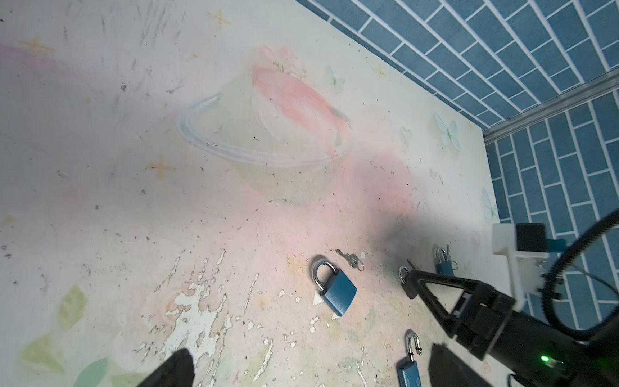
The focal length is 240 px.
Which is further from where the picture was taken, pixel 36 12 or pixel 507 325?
pixel 36 12

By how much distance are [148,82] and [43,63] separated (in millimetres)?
78

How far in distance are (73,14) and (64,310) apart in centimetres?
26.4

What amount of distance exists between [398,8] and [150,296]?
1.849 ft

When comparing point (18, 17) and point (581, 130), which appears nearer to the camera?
point (18, 17)

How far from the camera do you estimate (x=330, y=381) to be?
11.17 inches

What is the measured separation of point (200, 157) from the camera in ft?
0.920

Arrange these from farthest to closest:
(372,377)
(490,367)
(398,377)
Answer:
1. (490,367)
2. (398,377)
3. (372,377)

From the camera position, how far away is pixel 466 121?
2.377 feet

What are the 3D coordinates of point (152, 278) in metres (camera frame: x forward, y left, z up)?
(0.222, 0.148, -0.076)

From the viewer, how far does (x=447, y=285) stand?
267 mm

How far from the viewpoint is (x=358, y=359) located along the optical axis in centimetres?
31.3

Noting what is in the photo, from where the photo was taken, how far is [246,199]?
29.4 cm

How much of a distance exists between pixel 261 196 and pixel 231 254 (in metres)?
0.076

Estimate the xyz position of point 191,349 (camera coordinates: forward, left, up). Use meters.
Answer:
(0.220, 0.114, -0.140)

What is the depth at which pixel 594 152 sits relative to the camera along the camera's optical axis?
0.609 metres

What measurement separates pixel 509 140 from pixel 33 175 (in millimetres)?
1028

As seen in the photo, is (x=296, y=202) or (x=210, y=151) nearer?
(x=210, y=151)

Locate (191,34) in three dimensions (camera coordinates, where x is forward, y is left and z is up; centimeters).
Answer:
(32.0, 14.7, 18.3)

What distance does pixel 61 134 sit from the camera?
8.70 inches

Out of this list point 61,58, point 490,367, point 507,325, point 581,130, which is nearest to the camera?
point 507,325

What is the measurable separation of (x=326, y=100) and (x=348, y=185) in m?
0.140

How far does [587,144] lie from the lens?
2.045ft
